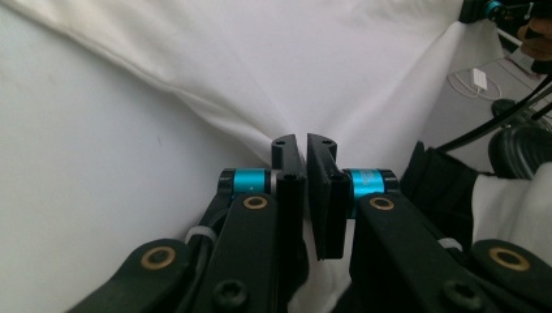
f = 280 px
The segment joining the surface at column 100, row 26 and the surface at column 477, row 29 has a length of 13.9 inches.
The segment joining the surface at column 306, row 91 and the surface at column 268, row 222 has a length of 5.7 inches.
The segment joining the surface at column 61, row 86 and the surface at column 163, row 213 has a length of 3.7 inches.
Comparing the surface at column 365, row 129 with the surface at column 61, row 86, the object at greater depth is the surface at column 365, row 129.
The estimated depth of the surface at column 268, row 222 from the camera is 2.6 inches.
Between the surface at column 477, row 29 and the surface at column 306, row 91, the one that lies farther from the camera is the surface at column 477, row 29.
Looking through the camera, the surface at column 163, row 213 is about 4.9 inches away.
